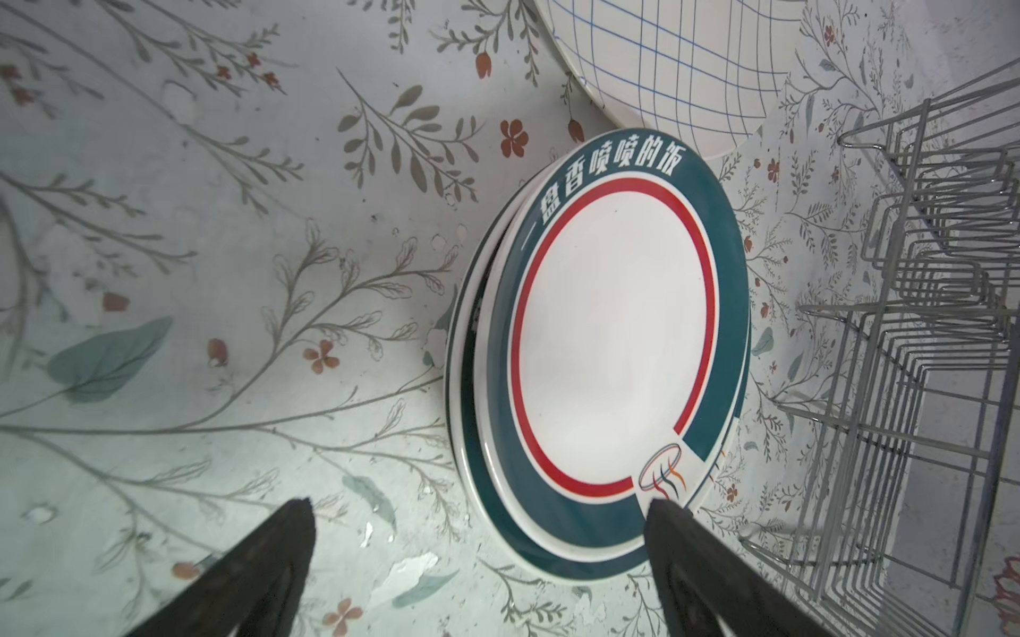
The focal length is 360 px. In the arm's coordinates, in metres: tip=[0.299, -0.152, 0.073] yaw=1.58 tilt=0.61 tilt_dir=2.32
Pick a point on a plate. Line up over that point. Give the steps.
Plate: pixel (614, 337)
Where the gripper would land: (415, 430)
Offset right in the image ≈ 0.104 m
Offset up in the image ≈ 0.033 m
Image right, in the arm's axes = (cos(yaw), sin(yaw)) = (cos(1.58), sin(1.58)) = (-0.009, 1.000)
Image up, in the arm's axes = (-sin(yaw), cos(yaw)) = (-1.000, -0.009)
Move = offset right × image right + offset up × image up = 0.104 × (-0.009, 1.000) + 0.033 × (-1.000, -0.009) = (-0.034, 0.104) m
Target = tip + move = (0.299, -0.152) + (-0.034, 0.104) = (0.265, -0.048) m
Length of the move = √((-0.034)² + 0.104²) = 0.109 m
Lined up already (within 0.02 m)? 0.109 ≥ 0.02, so no
